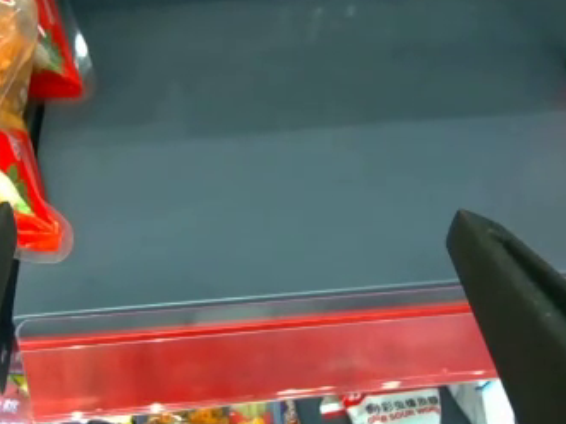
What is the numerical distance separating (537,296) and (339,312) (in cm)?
13.2

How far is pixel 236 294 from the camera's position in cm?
23.3

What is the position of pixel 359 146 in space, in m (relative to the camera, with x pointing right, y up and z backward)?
(0.040, 0.035, -0.317)

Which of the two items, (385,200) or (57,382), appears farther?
(385,200)

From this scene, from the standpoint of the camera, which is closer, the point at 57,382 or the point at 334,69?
the point at 57,382

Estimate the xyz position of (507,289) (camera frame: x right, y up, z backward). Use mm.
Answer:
(42, -15, -112)

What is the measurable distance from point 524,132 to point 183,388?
0.241m

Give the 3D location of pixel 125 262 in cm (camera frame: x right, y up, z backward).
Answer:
(-7.0, -2.3, -23.9)

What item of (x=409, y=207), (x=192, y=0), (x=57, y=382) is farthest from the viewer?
(x=192, y=0)

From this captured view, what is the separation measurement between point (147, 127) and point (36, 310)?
0.134m

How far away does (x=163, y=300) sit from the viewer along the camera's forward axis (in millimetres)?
227

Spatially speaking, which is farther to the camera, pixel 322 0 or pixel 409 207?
pixel 322 0

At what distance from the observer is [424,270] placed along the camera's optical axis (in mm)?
256

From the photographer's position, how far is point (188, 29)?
394mm

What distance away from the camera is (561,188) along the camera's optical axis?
31.0cm

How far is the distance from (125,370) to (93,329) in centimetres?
2.3

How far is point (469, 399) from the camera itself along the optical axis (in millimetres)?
593

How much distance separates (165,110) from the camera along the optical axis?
32.4 cm

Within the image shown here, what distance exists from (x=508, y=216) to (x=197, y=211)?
15.2 cm

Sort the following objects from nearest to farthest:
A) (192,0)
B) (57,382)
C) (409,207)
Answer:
(57,382)
(409,207)
(192,0)

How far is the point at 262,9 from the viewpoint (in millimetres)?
423

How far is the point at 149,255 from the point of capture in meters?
0.243

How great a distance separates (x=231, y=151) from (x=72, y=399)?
152 mm
